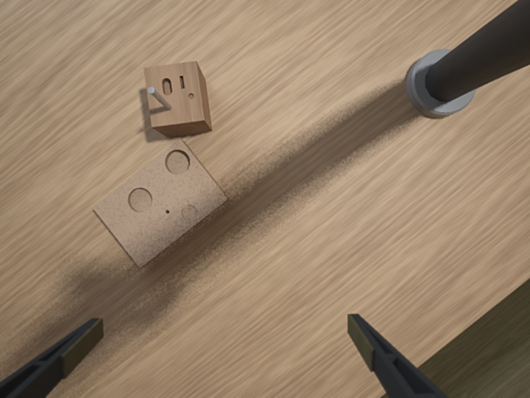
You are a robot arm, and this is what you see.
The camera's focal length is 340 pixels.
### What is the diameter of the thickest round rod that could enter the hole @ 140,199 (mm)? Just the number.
32

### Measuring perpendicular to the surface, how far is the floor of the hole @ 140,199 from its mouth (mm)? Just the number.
8

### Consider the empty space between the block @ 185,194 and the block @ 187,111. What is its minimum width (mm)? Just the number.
10

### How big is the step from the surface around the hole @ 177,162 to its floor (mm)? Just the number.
12

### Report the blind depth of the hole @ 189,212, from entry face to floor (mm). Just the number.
3

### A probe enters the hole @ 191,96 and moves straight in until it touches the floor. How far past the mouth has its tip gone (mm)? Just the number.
3

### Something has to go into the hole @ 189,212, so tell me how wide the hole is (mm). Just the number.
21

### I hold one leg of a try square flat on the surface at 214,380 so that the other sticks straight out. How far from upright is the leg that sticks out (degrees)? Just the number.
0

